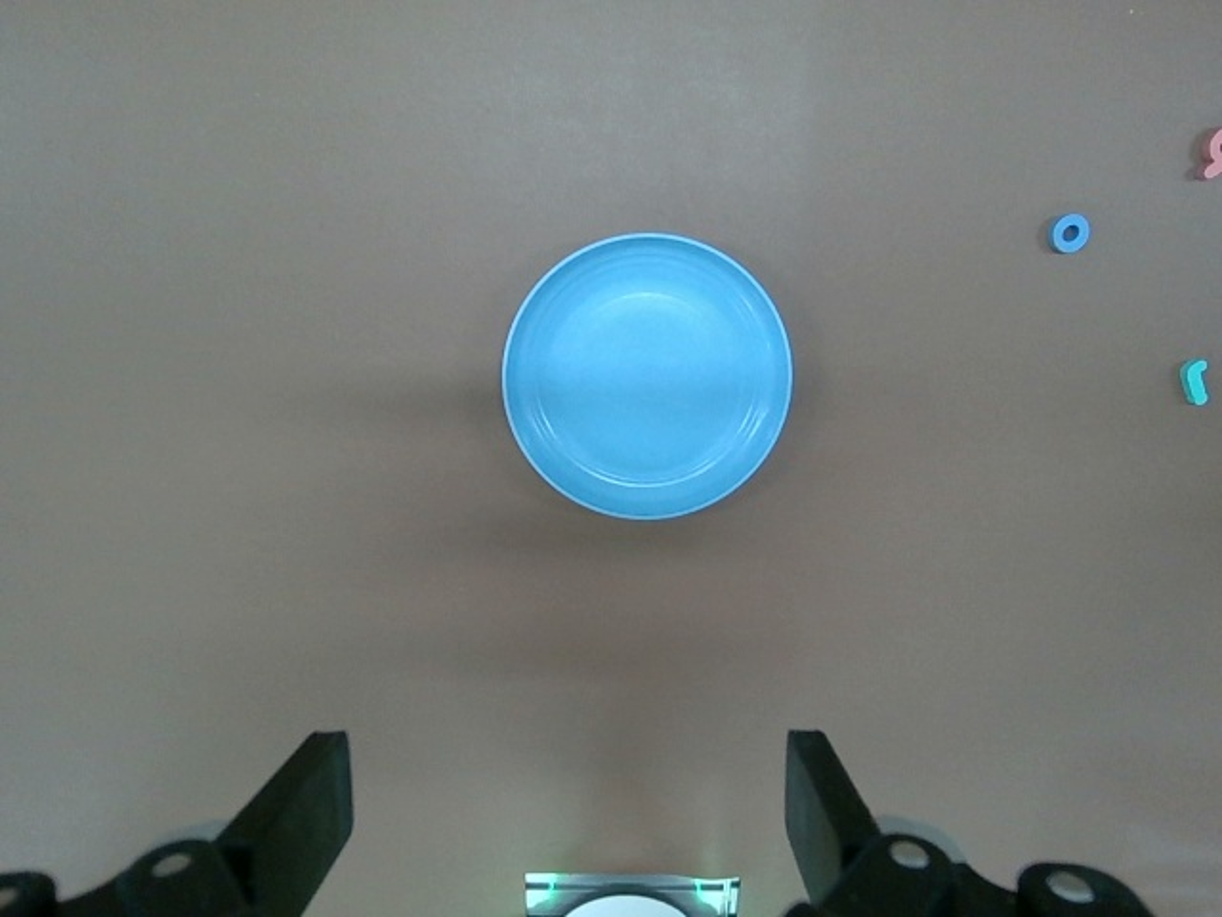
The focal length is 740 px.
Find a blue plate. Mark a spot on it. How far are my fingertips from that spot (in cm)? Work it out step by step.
Where the fingertips would meet: pixel (570, 746), depth ≈ 16.4 cm
Blue plate: pixel (646, 373), depth ≈ 52.0 cm
Ahead = object depth - fingertip depth = 52.0 - 16.4 = 35.6 cm
Right of the fingertips ≈ 3.1 cm
Down from the fingertips ≈ -12.8 cm
Distance = √(ahead² + right² + down²) = √(35.6² + 3.1² + (-12.8)²) = 38.0 cm
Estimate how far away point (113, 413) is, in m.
0.528
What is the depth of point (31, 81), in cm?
46.4
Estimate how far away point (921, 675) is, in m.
0.602
